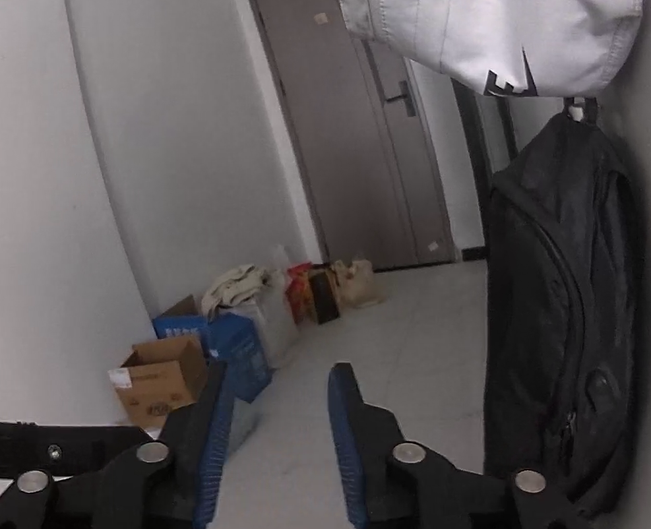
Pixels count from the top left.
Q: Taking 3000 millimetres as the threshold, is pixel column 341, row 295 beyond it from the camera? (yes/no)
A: No.
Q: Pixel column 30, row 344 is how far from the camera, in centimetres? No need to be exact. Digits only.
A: 90
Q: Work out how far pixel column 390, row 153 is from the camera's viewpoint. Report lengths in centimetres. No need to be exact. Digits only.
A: 232
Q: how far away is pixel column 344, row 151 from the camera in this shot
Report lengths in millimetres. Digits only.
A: 2421
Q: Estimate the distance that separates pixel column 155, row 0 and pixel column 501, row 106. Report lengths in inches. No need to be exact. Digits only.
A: 63
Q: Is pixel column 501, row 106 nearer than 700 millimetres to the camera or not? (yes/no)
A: No.
